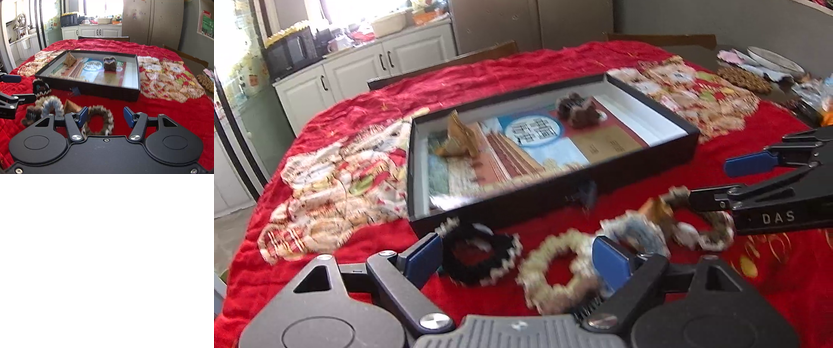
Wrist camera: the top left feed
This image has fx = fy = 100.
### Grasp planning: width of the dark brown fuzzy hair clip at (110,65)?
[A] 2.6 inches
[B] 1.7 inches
[B]

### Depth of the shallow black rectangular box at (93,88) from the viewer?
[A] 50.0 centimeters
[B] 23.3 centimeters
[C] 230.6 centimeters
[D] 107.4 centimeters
[B]

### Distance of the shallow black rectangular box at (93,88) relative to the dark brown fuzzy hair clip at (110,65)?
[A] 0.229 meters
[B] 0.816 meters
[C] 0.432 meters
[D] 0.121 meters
[D]

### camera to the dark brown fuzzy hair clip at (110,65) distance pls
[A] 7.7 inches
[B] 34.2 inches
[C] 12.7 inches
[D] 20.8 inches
[C]

